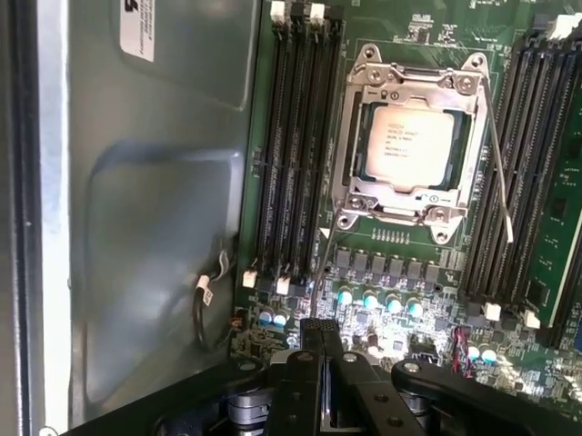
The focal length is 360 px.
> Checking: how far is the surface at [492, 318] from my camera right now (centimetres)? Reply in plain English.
The distance between the lens and the surface at [492, 318] is 18.8cm.
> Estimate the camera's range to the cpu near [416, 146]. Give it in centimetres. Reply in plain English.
The cpu near [416, 146] lies at roughly 19.1cm from the camera.
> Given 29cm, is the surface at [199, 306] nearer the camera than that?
Yes.
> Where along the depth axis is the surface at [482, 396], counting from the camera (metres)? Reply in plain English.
From the lens, the surface at [482, 396] is about 0.090m away.
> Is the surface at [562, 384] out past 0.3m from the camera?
No.
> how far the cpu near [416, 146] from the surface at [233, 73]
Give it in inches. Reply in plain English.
From the cpu near [416, 146] to the surface at [233, 73] it is 4.0in.
